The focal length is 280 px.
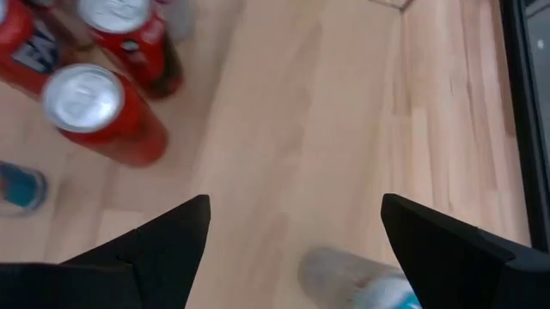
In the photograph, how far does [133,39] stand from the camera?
0.227 meters

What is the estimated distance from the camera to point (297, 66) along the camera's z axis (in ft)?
1.052

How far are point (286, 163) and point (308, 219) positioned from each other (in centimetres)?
6.2

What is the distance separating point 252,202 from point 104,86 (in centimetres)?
16.3

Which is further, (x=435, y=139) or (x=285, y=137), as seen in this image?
(x=435, y=139)

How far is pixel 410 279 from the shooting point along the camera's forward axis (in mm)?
88

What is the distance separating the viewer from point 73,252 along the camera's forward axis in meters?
0.291

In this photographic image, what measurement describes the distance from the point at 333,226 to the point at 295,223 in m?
0.040

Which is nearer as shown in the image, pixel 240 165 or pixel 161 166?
pixel 240 165

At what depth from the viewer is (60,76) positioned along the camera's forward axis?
20.4 centimetres

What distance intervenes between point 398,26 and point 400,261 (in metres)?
0.346

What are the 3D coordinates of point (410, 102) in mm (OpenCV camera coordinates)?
(187, -74, 377)

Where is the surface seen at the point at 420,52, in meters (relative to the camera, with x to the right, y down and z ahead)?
(0.213, -0.150, 0.397)

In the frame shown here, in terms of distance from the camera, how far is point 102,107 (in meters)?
0.206

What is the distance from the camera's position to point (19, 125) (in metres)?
0.314

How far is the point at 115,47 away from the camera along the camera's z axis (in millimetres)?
230

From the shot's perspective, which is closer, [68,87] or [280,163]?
[68,87]

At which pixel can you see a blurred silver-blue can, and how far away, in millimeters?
[357, 279], 170 millimeters
